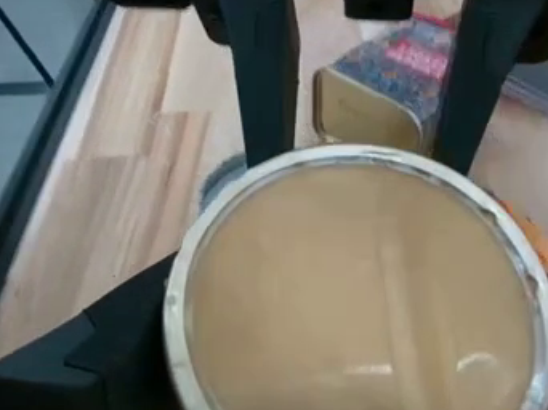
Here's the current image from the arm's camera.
### Checking: how far is the smooth jar lid located at (361, 311) from my camera right now (mm)? Digits only.
78

